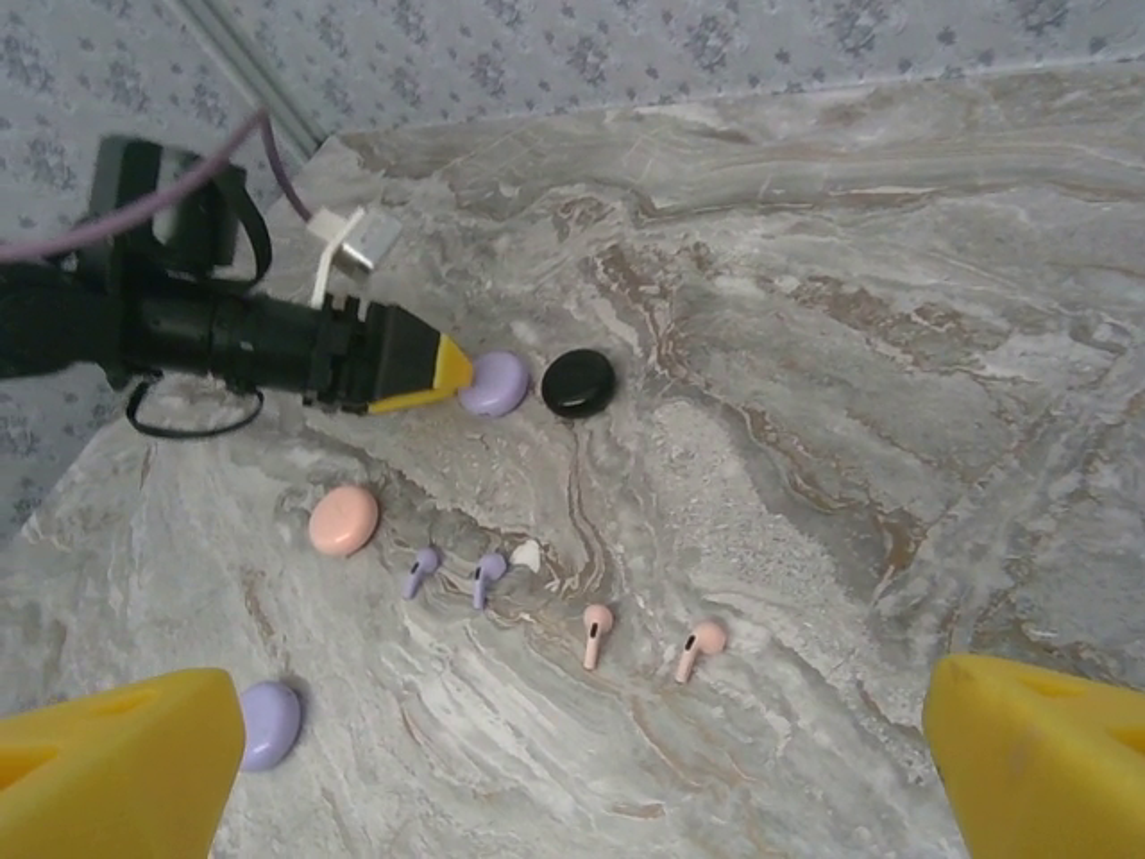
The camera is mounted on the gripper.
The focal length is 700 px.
**In image coordinates, is the black round disc at [578, 385] located right or left of the pink round disc at [344, 519]?
A: right
B: left**
A

**Which way does the black round disc at [578, 385] have to go in the picture to reach the pink round disc at [344, 519]? Up or down?
A: down
B: up**
A

**Is the width of the black round disc at [578, 385] over 3 centimeters?
A: No
B: Yes**
B

**Suppose the fingers open to 3 centimeters. Is the pink round disc at [344, 519] too wide to slip between them?
A: Yes
B: No**
A

